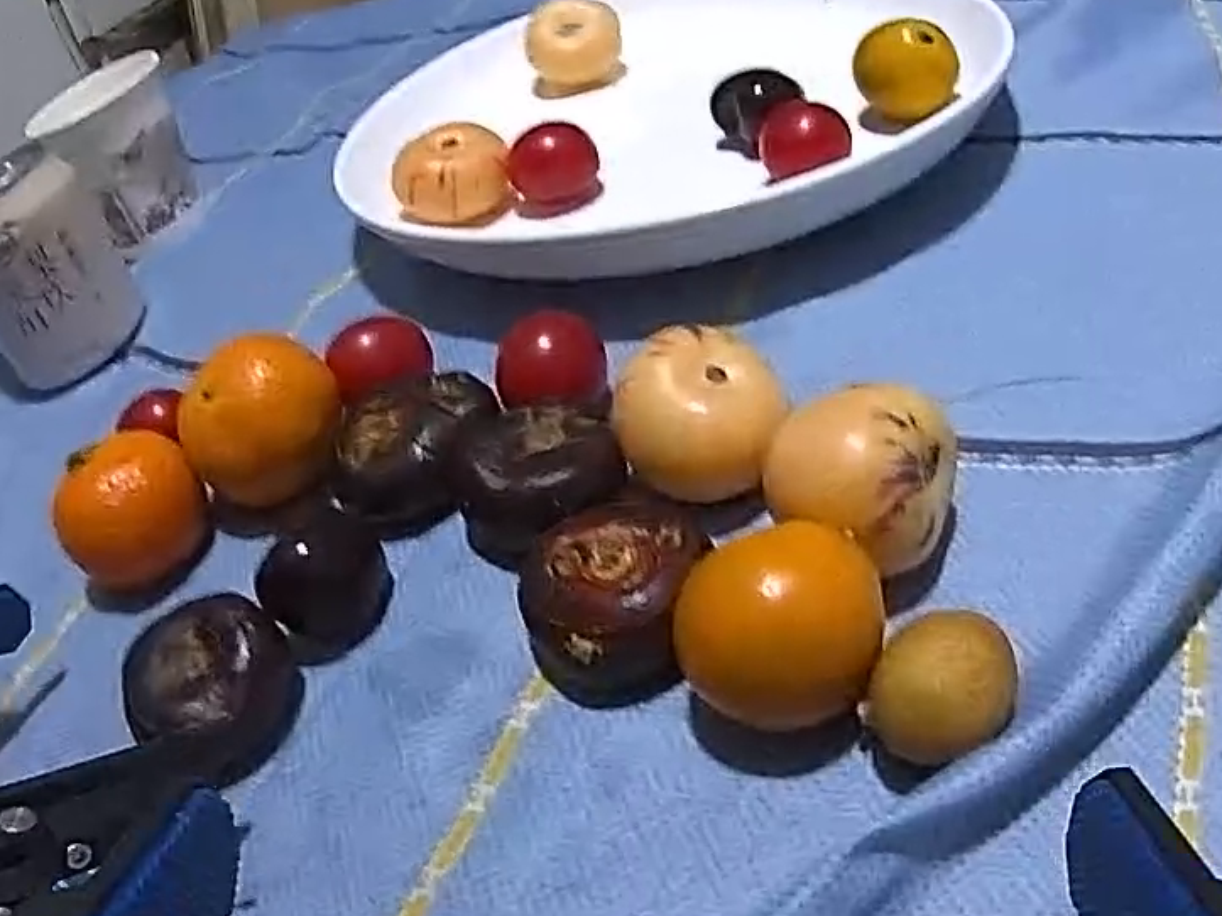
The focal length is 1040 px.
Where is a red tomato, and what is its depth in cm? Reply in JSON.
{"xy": [550, 357], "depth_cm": 25.8}
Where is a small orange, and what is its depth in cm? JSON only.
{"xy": [259, 418], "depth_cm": 25.5}
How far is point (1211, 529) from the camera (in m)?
0.183
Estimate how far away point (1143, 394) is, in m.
0.235
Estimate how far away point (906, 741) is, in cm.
17.1
